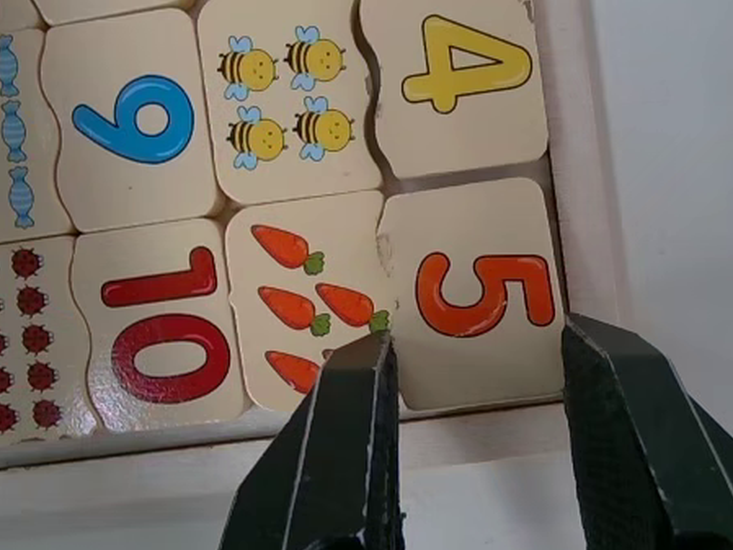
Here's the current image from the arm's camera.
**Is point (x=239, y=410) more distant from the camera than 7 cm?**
Yes.

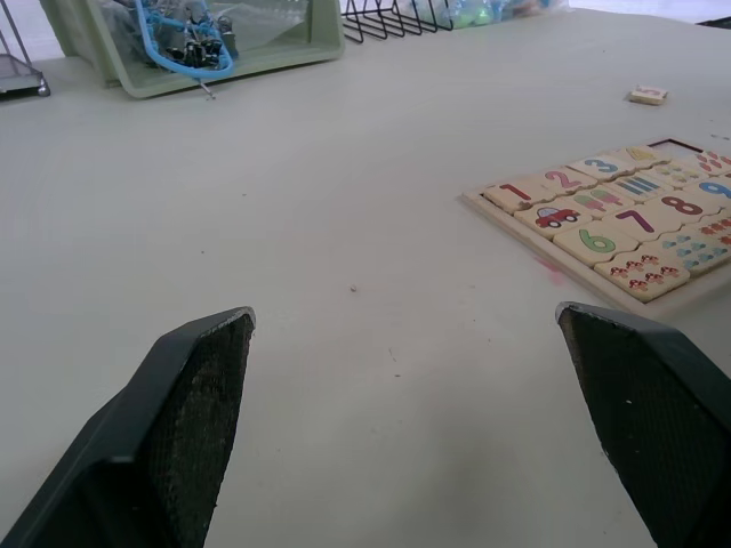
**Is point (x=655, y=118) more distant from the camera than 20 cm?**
Yes.

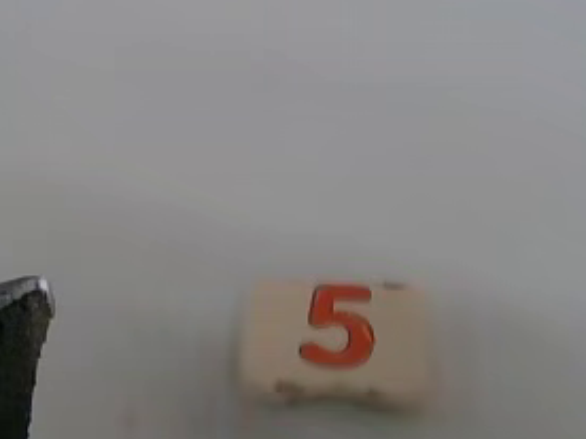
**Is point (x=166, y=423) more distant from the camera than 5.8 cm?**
Yes.

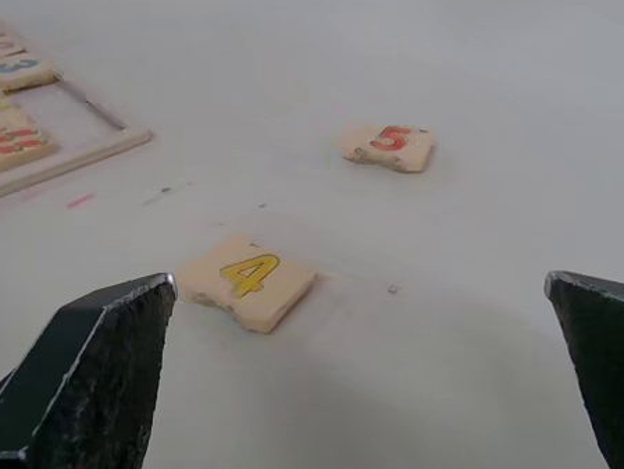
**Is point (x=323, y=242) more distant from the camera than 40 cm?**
No.

